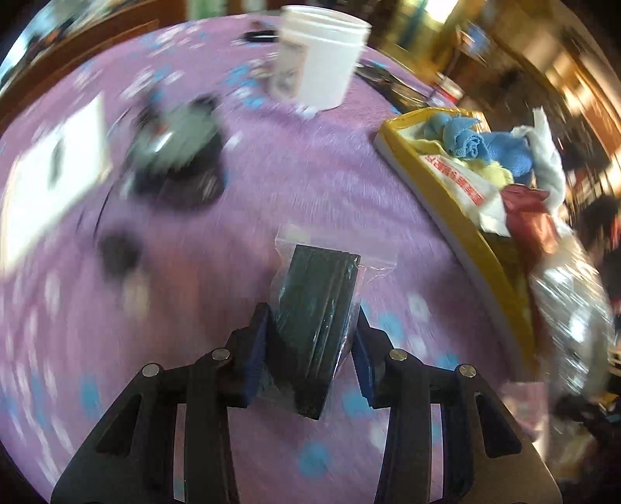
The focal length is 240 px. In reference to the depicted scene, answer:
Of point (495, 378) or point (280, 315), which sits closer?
point (280, 315)

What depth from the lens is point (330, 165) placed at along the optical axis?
181 millimetres

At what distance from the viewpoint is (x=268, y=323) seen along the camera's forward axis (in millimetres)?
104

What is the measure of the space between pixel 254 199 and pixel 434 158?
0.17 m

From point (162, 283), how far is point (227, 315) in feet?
0.15

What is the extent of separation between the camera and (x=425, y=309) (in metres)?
0.15

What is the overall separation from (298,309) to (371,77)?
34.2cm

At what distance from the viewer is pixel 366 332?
0.09 metres

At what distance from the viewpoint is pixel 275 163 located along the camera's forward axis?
17.2 cm

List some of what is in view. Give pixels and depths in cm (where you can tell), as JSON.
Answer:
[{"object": "clear plastic bag", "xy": [316, 302]}, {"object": "white plastic jar", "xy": [325, 66], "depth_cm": 16.4}, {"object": "yellow-rimmed tray", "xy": [457, 217], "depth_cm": 16.8}]

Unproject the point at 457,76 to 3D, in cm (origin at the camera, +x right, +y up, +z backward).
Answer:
(156.9, 185.6, -160.4)

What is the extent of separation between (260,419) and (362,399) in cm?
6.1

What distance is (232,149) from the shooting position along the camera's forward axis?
168 millimetres

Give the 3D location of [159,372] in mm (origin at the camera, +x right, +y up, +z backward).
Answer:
(-50, -40, -62)

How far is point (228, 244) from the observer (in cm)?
14.3

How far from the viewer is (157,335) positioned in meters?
0.11

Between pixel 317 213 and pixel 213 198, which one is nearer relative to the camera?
pixel 213 198

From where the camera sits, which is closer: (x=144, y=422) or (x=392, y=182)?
(x=144, y=422)
